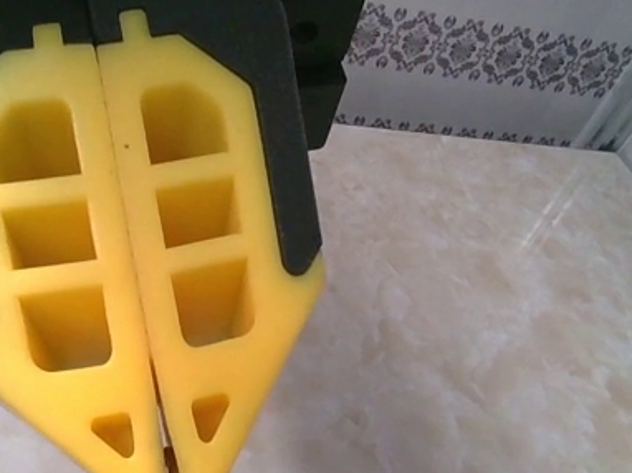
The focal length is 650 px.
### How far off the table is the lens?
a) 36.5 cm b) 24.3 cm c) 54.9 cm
a) 36.5 cm

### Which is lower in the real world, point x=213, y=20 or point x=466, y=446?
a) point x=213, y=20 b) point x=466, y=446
b) point x=466, y=446

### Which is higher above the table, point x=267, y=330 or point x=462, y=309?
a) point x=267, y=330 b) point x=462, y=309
a) point x=267, y=330

